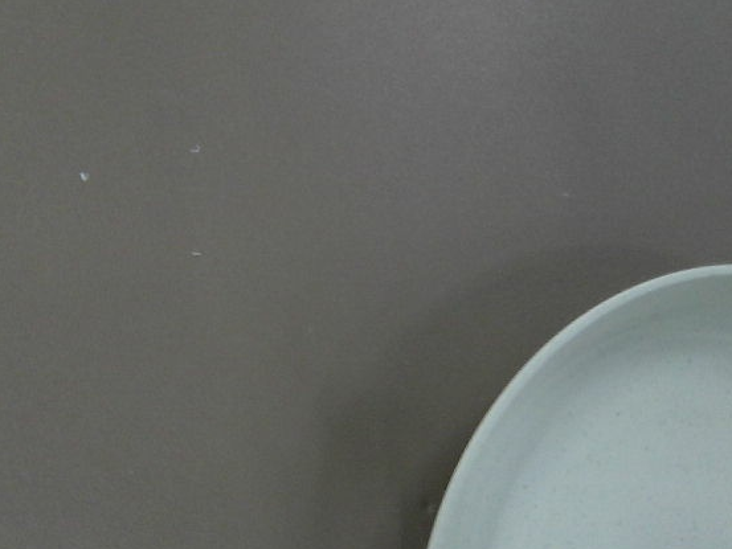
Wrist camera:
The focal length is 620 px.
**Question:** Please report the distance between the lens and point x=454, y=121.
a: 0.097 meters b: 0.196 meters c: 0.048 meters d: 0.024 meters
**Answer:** b

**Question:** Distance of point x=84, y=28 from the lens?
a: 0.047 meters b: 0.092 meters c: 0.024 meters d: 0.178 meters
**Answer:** d

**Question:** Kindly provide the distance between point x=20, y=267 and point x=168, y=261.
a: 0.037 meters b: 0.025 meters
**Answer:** a

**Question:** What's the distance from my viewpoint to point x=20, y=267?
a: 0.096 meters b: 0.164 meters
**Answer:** b

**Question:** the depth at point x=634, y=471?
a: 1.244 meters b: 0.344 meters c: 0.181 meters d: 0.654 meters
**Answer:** c

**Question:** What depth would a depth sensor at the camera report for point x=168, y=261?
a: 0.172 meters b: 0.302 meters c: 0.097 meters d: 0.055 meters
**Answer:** a

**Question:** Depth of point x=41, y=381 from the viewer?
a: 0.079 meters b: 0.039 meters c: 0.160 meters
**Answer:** c

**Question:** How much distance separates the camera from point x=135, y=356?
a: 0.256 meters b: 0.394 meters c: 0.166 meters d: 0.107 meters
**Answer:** c

